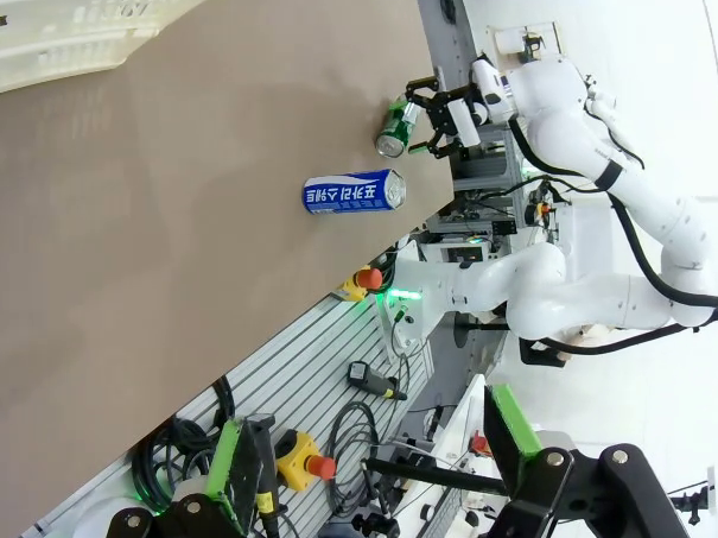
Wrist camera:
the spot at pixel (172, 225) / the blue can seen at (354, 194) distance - 22.8 cm
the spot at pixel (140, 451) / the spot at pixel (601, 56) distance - 421.3 cm
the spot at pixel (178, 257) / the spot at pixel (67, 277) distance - 12.4 cm
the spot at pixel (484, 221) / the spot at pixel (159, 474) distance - 274.7 cm
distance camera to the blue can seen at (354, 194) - 53.4 cm
